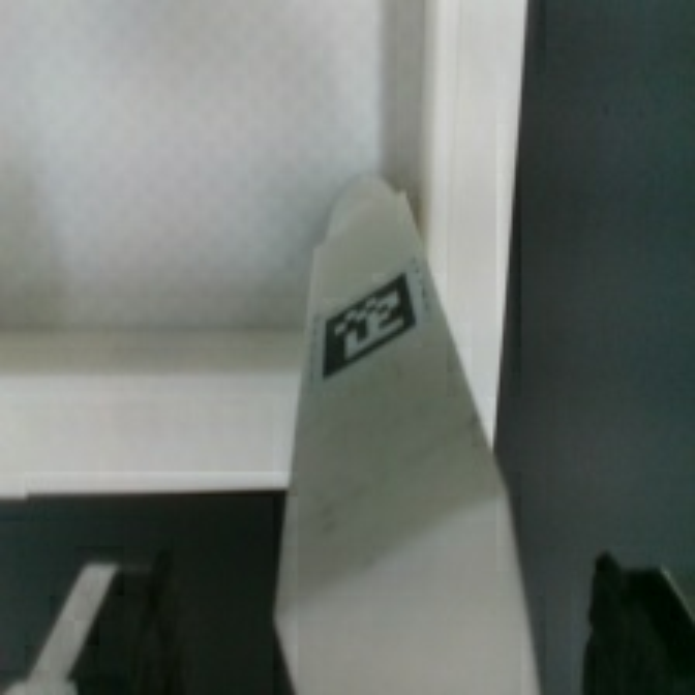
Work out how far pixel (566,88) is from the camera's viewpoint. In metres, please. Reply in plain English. Along the camera's viewing axis, pixel (566,88) is 0.185 meters out.
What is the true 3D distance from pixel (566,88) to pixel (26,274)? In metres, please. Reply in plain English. distance from pixel (566,88) to pixel (26,274) is roughly 0.210 meters
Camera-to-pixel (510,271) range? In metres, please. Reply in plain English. In this image, the depth of pixel (510,271) is roughly 0.198 meters.
